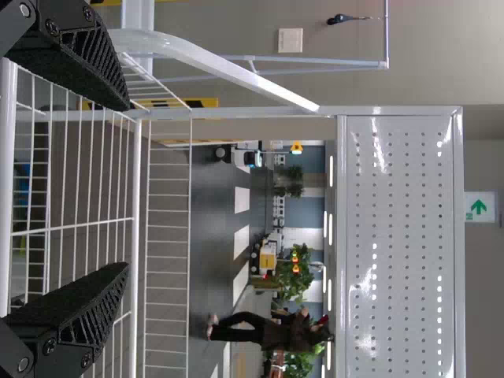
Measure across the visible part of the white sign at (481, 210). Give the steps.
True span ≈ 22.5 cm
Opposite edges: (481, 191), (481, 222)
Span in the image = 222 - 191 = 31 px
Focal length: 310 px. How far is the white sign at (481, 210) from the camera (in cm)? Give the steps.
Distance from the camera = focal length * true span / span in the image = 310 * 22.5 / 31 = 225.0 cm
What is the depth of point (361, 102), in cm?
147.9
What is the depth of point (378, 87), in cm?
147.0
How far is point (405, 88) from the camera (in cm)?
145.1
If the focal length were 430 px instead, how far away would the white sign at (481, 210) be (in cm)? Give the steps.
Distance from the camera = focal length * true span / span in the image = 430 * 22.5 / 31 = 312.1 cm
